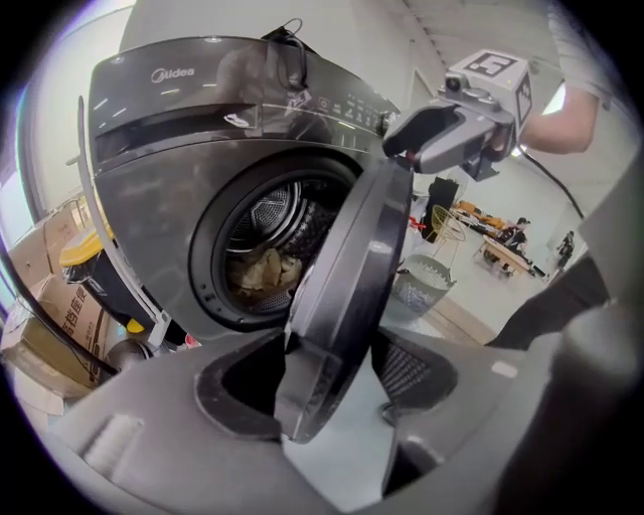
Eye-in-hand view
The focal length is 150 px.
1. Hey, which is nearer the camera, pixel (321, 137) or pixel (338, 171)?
pixel (321, 137)
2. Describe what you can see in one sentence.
A dark grey front-loading washing machine stands with its door open and some cloth inside, while a person's arm holds another gripper near the door and cardboard boxes sit to the left.
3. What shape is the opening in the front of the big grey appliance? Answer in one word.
Round
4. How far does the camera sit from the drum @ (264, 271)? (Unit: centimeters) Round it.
approx. 56 cm
